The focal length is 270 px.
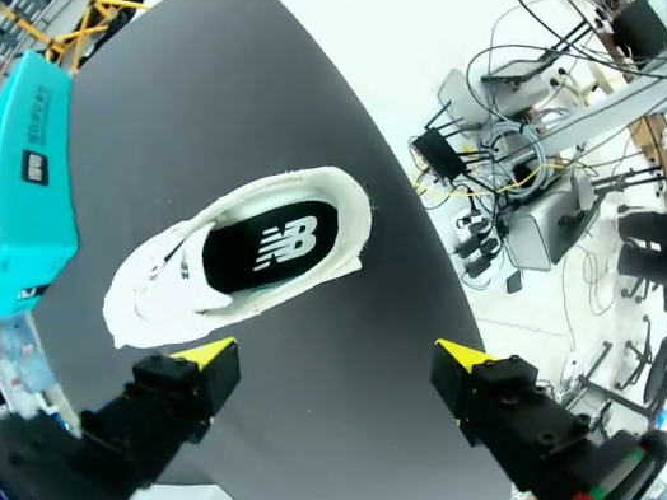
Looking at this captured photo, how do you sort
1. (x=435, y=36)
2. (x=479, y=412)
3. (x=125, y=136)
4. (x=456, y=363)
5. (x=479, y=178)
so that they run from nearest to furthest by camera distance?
(x=479, y=412) → (x=456, y=363) → (x=125, y=136) → (x=479, y=178) → (x=435, y=36)

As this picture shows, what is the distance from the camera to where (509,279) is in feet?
3.283

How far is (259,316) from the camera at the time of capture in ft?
0.826

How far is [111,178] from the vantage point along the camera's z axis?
0.250 meters

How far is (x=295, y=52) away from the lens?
0.251 meters

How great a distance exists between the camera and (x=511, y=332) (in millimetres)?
1027

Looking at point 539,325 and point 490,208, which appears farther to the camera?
point 539,325

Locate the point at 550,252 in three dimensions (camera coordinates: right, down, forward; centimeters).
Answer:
(72.8, 0.8, 68.3)

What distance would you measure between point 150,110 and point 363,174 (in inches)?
11.16

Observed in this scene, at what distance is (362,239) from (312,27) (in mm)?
1432

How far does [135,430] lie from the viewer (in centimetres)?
3.9

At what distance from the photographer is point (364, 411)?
0.830 ft

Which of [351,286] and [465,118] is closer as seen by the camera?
[351,286]

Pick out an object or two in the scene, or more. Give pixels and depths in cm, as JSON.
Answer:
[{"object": "black insole", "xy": [269, 248], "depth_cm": 20.4}]

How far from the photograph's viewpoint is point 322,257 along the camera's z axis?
0.651 ft

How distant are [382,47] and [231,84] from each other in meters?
1.163

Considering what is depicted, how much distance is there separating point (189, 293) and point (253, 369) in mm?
136

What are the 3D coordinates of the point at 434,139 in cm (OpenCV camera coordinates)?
(37.5, -41.0, 88.4)
